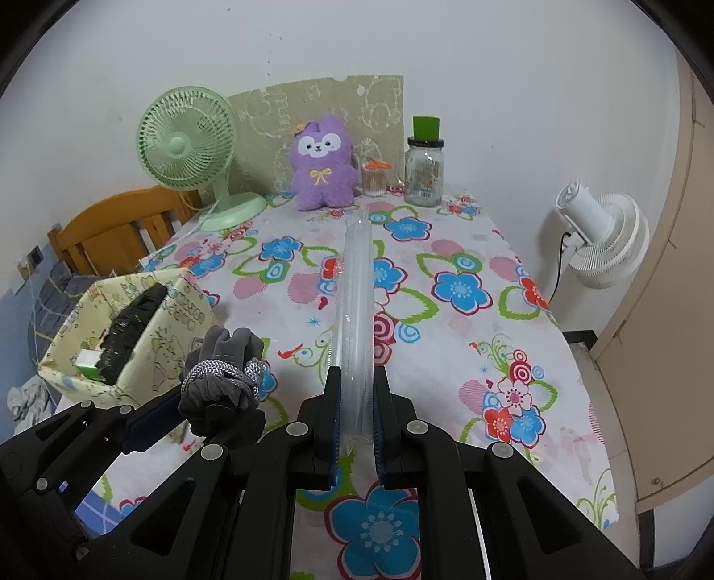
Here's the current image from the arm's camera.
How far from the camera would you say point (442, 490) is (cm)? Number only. 5.3
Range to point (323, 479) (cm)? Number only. 6.5
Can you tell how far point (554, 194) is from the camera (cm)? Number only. 59.0
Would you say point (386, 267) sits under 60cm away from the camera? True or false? True
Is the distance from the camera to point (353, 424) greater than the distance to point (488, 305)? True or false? False
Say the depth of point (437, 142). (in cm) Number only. 43.3
